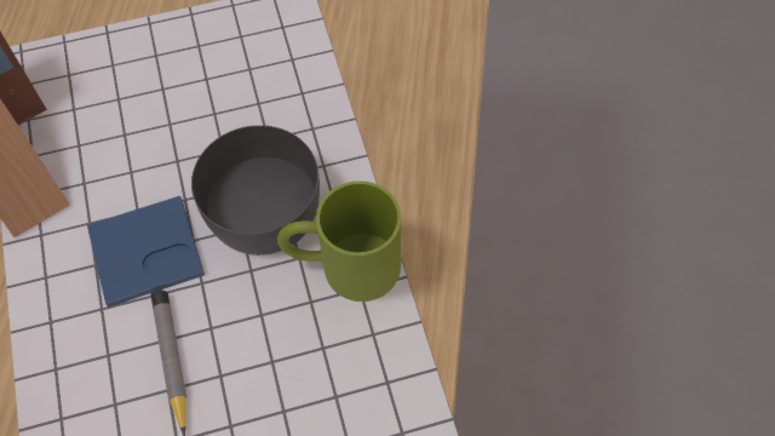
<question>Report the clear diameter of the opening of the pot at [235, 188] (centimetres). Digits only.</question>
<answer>11.3</answer>
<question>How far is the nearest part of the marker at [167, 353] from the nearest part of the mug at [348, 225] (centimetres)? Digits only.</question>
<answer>11.2</answer>
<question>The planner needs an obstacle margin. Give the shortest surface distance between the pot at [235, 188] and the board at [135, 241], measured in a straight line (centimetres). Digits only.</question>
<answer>1.6</answer>
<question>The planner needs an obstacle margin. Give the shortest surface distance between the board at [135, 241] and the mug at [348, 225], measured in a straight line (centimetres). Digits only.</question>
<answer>8.1</answer>
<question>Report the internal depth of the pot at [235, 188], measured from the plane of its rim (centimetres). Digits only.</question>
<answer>4.8</answer>
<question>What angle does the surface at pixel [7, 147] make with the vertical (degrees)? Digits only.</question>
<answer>43</answer>
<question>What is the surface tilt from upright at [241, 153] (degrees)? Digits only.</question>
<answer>9</answer>
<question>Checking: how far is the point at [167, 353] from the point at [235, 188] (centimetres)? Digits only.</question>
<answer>17.5</answer>
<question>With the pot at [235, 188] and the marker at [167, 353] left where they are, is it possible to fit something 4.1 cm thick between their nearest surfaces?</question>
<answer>Yes</answer>
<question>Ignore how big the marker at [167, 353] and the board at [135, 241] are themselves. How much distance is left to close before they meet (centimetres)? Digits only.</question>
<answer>0.7</answer>
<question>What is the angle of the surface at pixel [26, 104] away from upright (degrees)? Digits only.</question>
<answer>0</answer>
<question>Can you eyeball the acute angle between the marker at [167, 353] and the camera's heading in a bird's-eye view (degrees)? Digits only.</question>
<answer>15</answer>
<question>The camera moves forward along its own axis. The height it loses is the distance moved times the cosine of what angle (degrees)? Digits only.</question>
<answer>29</answer>
